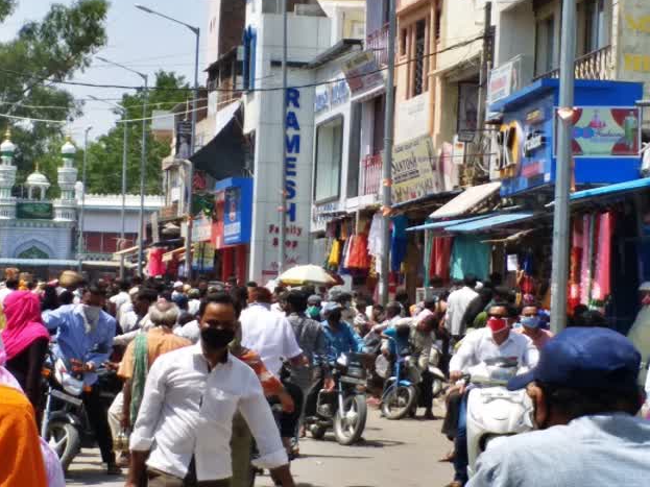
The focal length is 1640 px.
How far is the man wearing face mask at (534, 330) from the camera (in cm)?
1343.8
